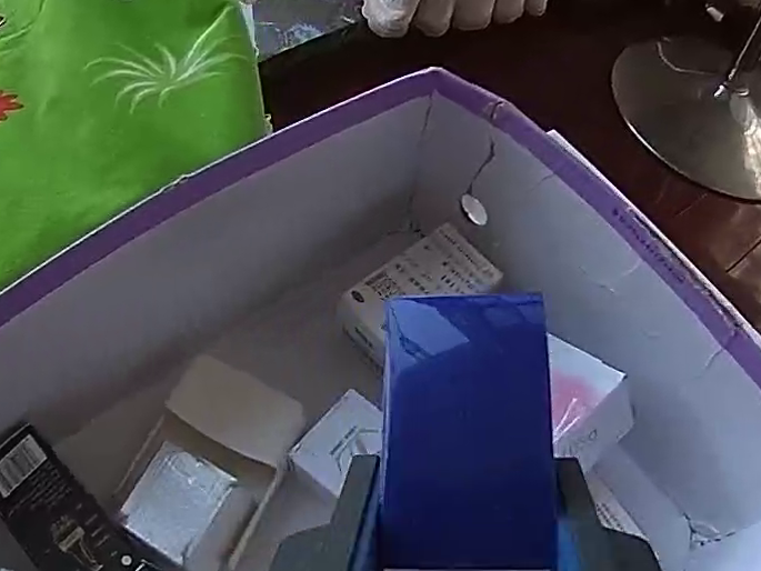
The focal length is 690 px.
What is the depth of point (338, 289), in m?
0.348
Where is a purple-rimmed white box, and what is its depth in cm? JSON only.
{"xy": [234, 263], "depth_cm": 29.3}
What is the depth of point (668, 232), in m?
1.075
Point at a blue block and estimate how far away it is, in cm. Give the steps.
Location: (469, 483)
Edges: (383, 432), (551, 432)
Apparent size = 551 − 383 = 168 px
Actual size ≈ 2.7 cm
Depth = focal length × actual size ÷ apparent size = 690 × 2.7 ÷ 168 = 11.1 cm
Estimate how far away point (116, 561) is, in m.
0.235
